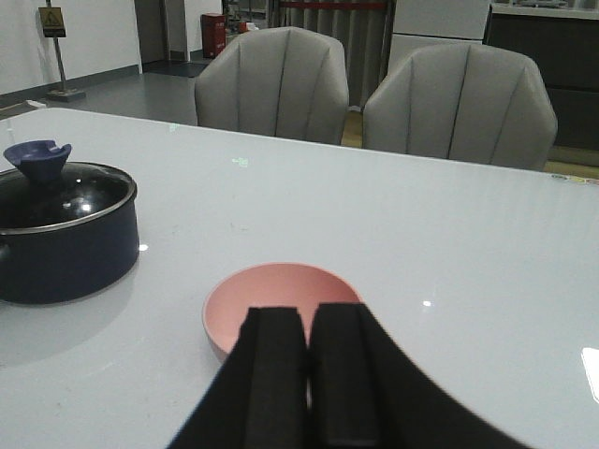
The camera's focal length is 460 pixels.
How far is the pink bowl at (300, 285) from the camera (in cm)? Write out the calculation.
Physical span: about 13.6 cm
Opposite edges: (203, 321), (350, 286)
Span in pixels = sqrt((350 - 203)^2 + (321 - 286)^2) = 151 px
Distance from the camera = focal length * physical span / span in pixels = 460 * 13.6 / 151 = 41.4 cm
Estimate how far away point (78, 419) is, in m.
0.350
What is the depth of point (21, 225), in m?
0.437
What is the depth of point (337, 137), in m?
1.306
